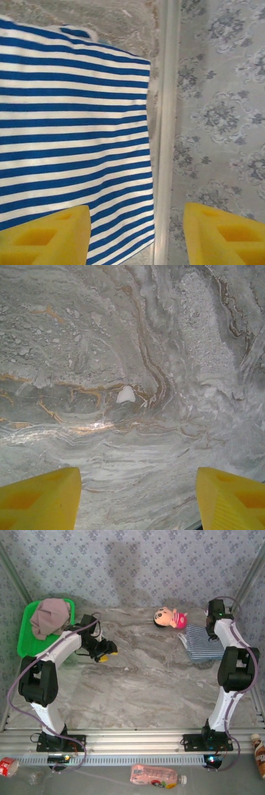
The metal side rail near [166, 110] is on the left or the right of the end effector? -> right
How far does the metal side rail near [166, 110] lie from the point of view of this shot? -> 11.1 inches
